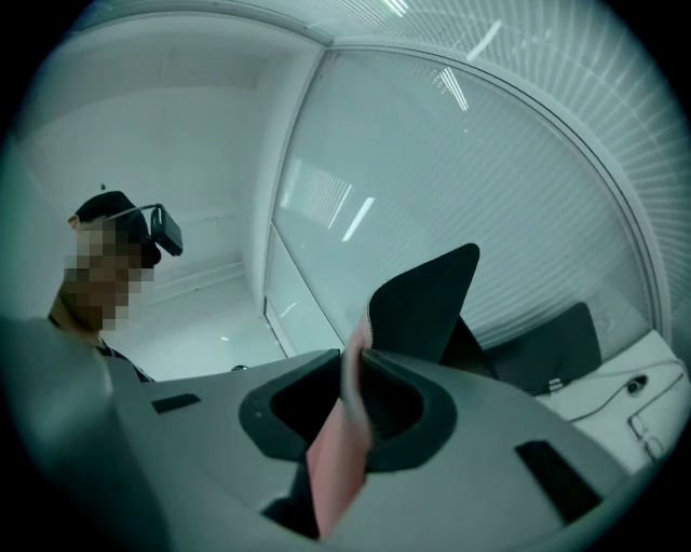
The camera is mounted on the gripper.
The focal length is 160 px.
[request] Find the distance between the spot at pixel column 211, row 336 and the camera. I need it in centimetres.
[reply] 227.5
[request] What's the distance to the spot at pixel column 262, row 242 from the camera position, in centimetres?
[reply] 152.4
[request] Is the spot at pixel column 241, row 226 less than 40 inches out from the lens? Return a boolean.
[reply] False
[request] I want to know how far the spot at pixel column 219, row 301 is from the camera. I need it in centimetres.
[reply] 264.2
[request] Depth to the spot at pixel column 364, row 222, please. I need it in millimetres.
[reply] 606
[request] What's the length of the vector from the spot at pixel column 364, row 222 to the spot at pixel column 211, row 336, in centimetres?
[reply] 327.0
